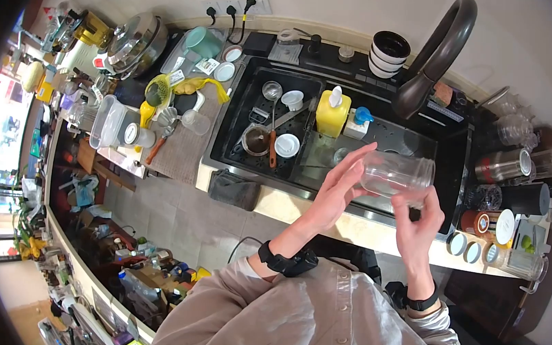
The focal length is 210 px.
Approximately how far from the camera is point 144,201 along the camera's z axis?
4.940 feet

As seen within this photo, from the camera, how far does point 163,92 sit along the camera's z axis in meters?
0.52

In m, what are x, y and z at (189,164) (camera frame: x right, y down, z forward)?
(-0.246, -0.024, 0.565)

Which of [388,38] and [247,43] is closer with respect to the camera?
[388,38]

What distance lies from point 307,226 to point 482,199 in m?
0.52

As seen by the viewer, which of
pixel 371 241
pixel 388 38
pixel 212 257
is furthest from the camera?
pixel 212 257

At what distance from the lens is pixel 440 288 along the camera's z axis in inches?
33.49

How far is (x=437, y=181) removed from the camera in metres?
0.56

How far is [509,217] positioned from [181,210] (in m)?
1.76

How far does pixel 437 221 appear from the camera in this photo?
0.23 meters

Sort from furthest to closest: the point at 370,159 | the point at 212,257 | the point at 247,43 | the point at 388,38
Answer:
the point at 212,257 → the point at 247,43 → the point at 388,38 → the point at 370,159

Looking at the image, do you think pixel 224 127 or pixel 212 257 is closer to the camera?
pixel 224 127

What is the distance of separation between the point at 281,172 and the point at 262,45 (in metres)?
0.39

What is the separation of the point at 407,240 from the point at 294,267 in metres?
0.19

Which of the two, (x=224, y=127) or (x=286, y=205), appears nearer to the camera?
(x=286, y=205)

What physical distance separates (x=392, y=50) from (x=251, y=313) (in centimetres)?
60.0

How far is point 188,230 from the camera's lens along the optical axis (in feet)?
4.40

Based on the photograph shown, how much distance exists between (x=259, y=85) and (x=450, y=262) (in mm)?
813

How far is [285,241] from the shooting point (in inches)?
12.31

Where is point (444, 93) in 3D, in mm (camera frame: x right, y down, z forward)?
(447, -221, 403)

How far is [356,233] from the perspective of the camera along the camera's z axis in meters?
0.49

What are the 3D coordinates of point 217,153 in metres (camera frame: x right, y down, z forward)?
(-0.172, -0.057, 0.597)

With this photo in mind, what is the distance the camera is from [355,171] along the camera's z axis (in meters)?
0.27
